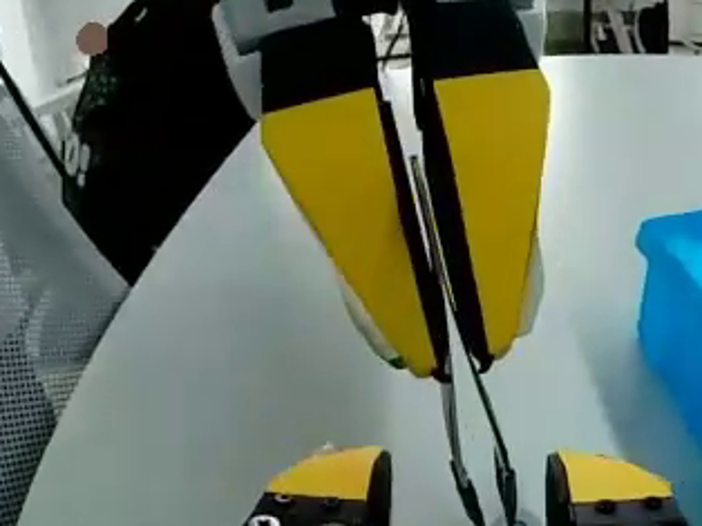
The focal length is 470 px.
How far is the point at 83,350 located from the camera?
0.261 meters

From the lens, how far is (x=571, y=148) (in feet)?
1.103

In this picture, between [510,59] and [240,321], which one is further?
[240,321]

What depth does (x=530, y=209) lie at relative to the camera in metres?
0.069

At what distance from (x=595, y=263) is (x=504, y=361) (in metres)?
0.083

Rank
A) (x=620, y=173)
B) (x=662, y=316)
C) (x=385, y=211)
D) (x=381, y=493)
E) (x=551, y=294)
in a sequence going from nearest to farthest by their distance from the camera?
(x=385, y=211), (x=381, y=493), (x=662, y=316), (x=551, y=294), (x=620, y=173)

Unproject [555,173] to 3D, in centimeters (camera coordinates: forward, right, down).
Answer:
(30.7, 14.3, -6.4)

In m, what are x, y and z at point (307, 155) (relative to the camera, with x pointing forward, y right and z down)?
(0.075, -0.007, -0.017)

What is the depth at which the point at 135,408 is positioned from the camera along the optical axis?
205mm

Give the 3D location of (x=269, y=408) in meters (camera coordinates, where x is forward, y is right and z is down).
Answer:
(0.192, -0.036, 0.060)

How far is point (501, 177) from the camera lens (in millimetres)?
70

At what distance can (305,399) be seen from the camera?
0.629 ft

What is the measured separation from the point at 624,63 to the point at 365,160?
654 millimetres

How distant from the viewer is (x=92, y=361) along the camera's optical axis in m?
0.241

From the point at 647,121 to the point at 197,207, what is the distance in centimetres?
40.6

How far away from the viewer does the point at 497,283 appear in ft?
0.220

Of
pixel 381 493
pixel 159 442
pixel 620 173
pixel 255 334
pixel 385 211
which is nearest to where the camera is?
pixel 385 211

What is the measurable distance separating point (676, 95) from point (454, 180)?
509mm

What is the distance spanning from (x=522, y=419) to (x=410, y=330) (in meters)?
0.116

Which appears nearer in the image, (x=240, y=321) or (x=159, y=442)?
(x=159, y=442)

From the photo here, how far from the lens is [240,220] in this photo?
0.342m

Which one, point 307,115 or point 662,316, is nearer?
point 307,115
